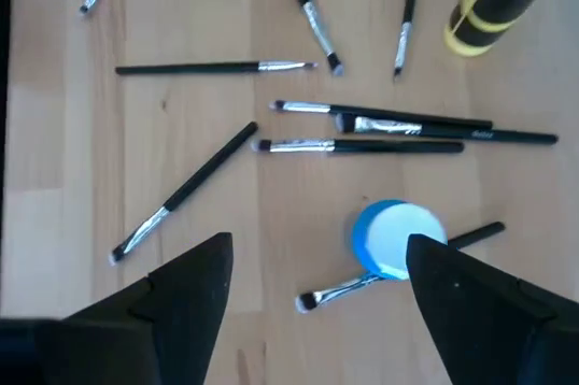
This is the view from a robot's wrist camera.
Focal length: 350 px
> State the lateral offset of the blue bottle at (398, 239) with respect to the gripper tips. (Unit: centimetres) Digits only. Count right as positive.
2.8
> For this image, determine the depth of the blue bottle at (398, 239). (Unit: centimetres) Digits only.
12.5
